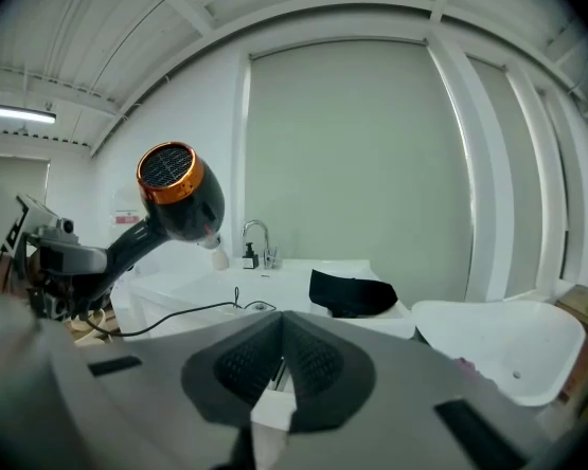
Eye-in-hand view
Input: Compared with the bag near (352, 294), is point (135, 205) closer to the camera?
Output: no
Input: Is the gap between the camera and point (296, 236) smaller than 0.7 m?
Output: no
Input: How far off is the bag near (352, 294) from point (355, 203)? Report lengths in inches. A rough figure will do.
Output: Roughly 24 in.
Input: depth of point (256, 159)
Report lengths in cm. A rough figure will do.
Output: Approximately 103 cm.
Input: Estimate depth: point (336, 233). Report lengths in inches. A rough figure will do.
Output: I'd estimate 37 in.
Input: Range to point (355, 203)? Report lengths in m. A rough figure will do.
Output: 0.92 m or so.
